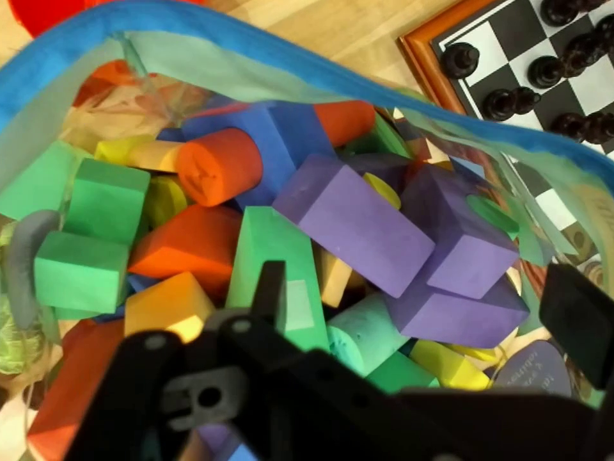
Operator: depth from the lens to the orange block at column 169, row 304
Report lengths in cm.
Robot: 24.5 cm
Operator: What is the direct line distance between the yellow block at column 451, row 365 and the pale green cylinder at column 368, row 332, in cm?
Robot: 6.2 cm
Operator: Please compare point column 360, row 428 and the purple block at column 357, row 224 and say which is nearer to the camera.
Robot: point column 360, row 428
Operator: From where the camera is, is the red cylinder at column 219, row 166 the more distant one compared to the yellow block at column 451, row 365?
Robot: no
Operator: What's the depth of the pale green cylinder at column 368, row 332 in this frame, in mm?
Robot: 260 mm
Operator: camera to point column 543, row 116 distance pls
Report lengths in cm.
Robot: 40.5 cm
